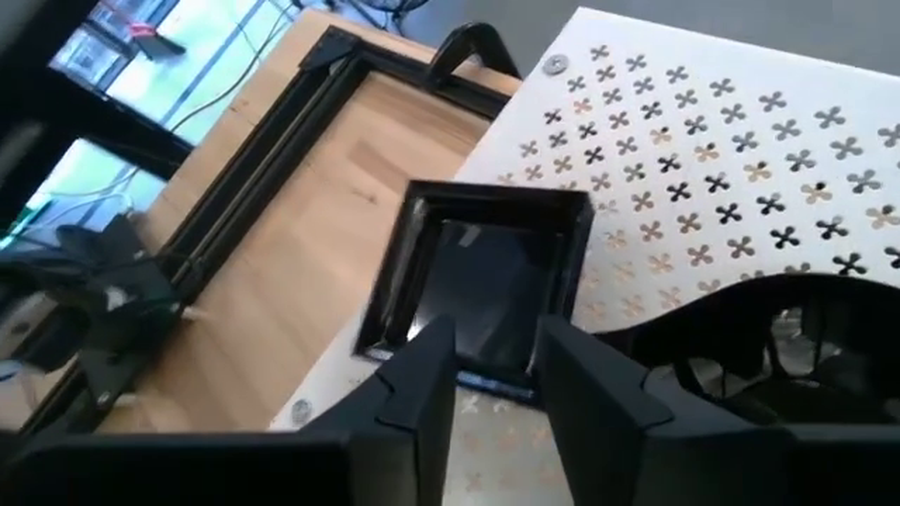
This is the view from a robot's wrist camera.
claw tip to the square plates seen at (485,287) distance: 3.9 cm
